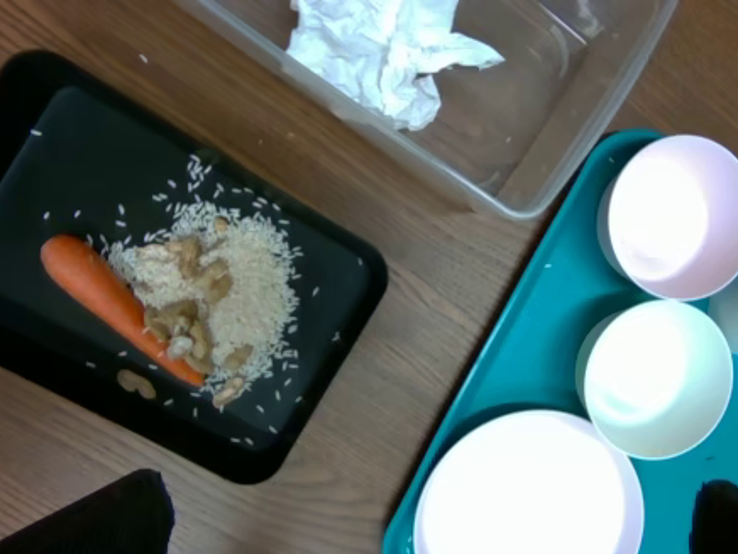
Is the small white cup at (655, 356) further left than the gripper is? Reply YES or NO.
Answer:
NO
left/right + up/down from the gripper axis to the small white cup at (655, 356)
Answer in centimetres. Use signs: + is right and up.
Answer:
[17.6, -15.6]
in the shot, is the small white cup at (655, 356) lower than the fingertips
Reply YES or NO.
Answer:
NO
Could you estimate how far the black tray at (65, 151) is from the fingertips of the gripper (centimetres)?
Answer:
39.8
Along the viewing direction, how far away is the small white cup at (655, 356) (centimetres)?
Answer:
43.8
